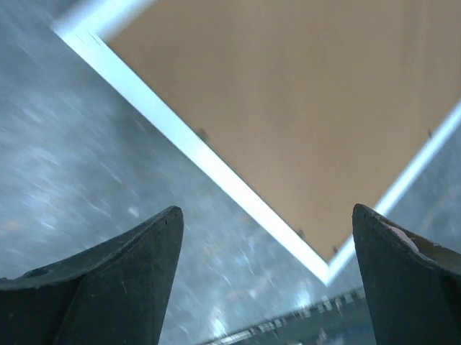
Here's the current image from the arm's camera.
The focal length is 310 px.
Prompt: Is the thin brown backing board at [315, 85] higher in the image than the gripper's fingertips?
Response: Yes.

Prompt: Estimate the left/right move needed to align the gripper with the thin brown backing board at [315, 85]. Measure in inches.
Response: 1.9 in to the right or so.

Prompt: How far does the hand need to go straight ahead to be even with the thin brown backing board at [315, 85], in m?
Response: Roughly 0.182 m ahead of the tips.

